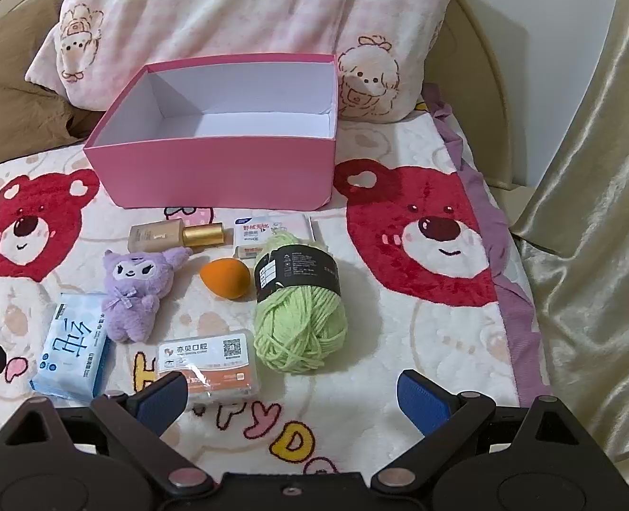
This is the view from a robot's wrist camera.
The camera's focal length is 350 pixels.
(1) How far off is point column 250, row 485 from whoever took this picture? In millimeters, please. A rough figure will do. Return JSON.
Solution: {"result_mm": 51}
(2) Is point column 522, row 257 less than 1000 millimeters from the camera? Return JSON.
Solution: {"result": true}
(3) Distance to point column 300, row 152 exceeds distance to point column 253, row 416 by how much? In millimeters, please. A rough figure will do. Return JSON.
Solution: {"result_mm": 64}
(4) Point column 474, row 135 is how far from the camera? In millimeters, please. A rough figure will do. Return JSON.
Solution: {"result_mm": 723}
